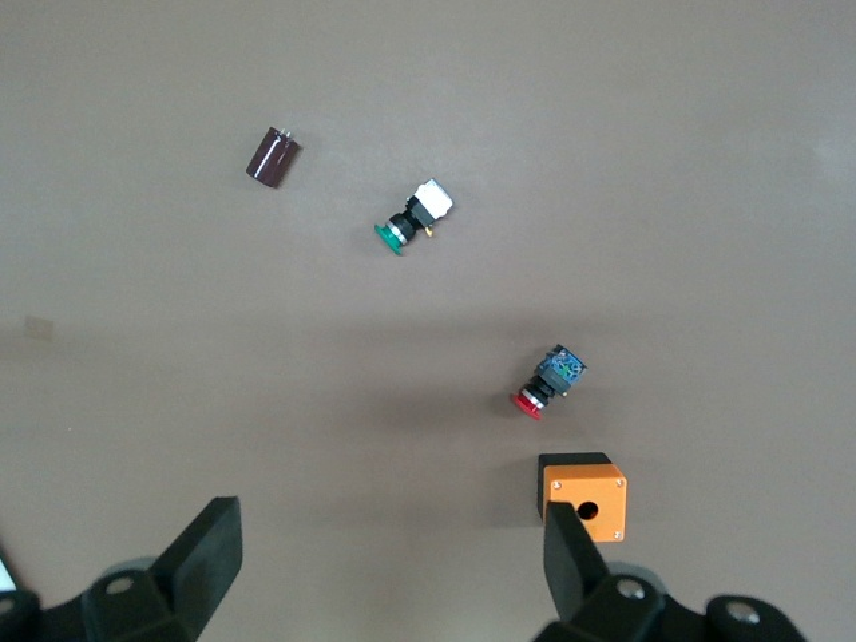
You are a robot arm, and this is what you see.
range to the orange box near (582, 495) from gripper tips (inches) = 16
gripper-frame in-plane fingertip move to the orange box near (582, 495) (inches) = right by 7, down by 6
